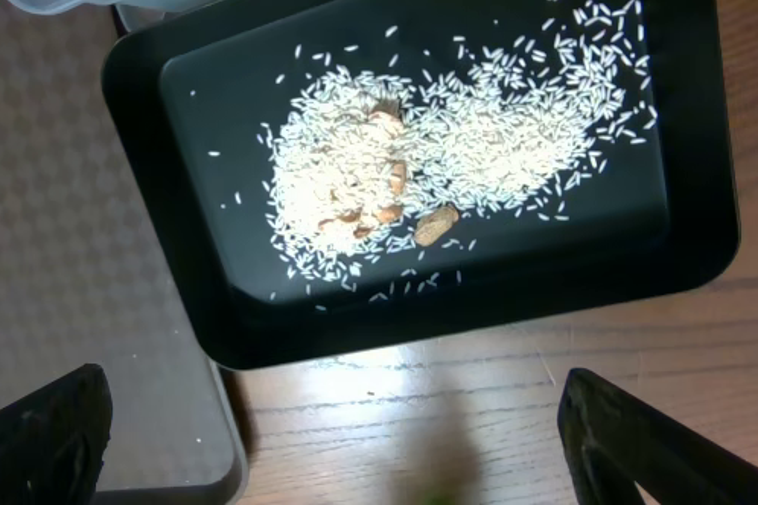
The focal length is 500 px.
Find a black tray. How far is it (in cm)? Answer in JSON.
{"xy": [649, 244], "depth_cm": 25.9}
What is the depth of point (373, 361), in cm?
30.8
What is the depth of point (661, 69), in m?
0.23
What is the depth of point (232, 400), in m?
0.33
